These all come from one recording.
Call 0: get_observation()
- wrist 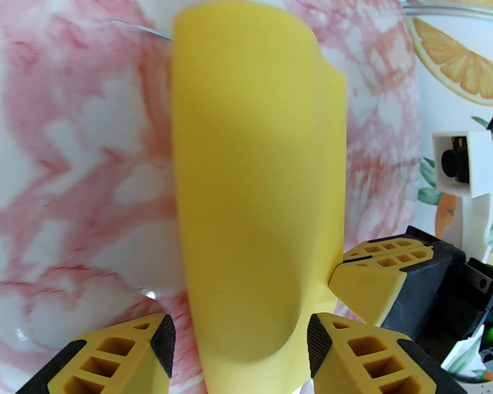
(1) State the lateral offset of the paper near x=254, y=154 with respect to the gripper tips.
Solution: right by 0.9 cm
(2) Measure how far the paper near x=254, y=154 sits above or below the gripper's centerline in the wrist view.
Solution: up by 6.3 cm
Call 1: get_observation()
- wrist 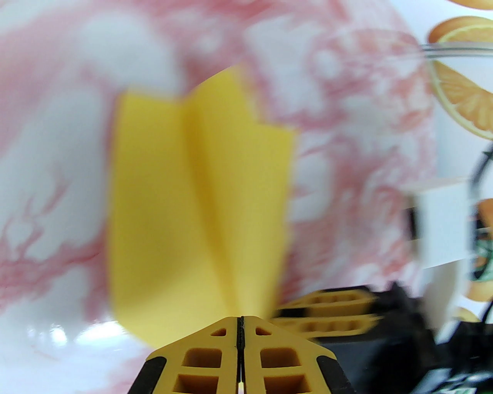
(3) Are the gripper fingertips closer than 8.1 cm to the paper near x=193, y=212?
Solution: yes
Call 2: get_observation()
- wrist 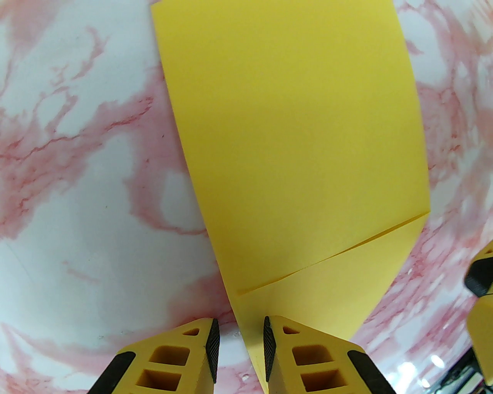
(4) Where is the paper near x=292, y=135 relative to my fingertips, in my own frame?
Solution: right by 2.3 cm, up by 6.3 cm and forward by 2.0 cm
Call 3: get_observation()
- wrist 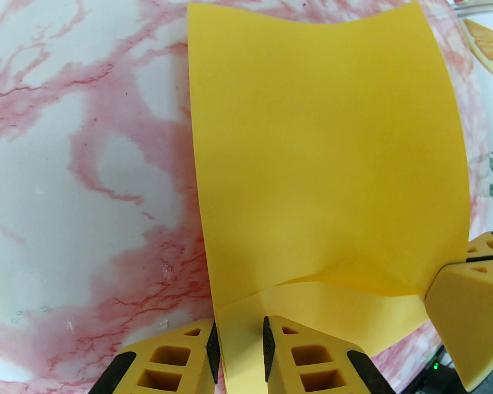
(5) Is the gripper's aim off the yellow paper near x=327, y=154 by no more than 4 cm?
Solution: no
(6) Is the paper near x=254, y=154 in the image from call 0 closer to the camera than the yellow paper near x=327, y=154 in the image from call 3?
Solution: yes
